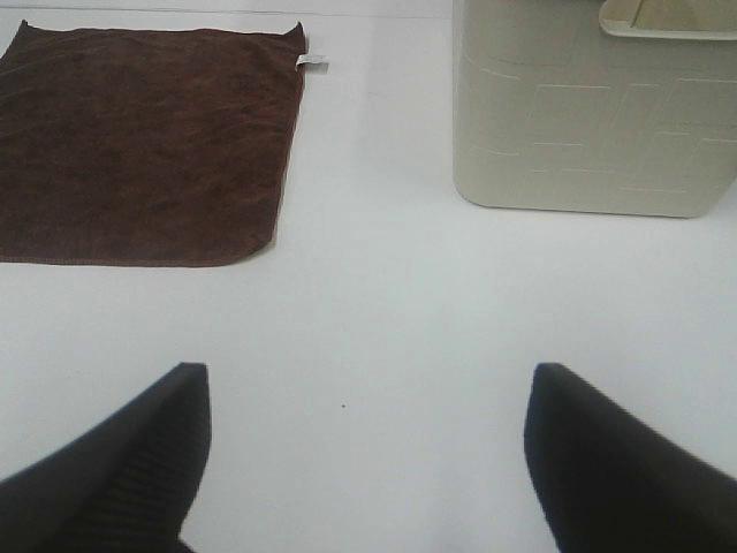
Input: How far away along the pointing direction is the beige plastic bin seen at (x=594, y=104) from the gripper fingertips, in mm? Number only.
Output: 243
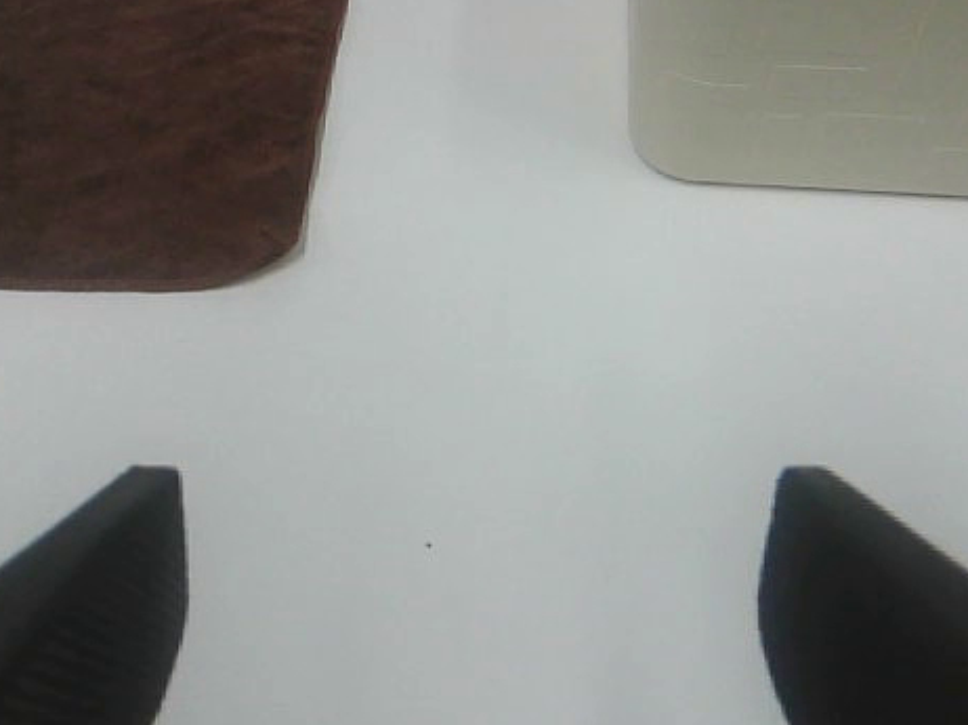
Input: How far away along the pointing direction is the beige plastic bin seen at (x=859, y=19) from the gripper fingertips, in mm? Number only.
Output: 250
